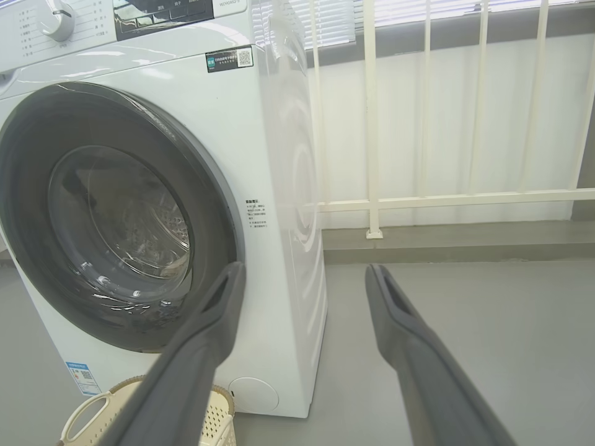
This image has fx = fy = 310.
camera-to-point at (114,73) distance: 46.1 centimeters.
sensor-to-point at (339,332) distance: 91.9 centimeters.
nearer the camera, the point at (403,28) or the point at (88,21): The point at (88,21).
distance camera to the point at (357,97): 134.4 centimeters.
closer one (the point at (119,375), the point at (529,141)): The point at (119,375).
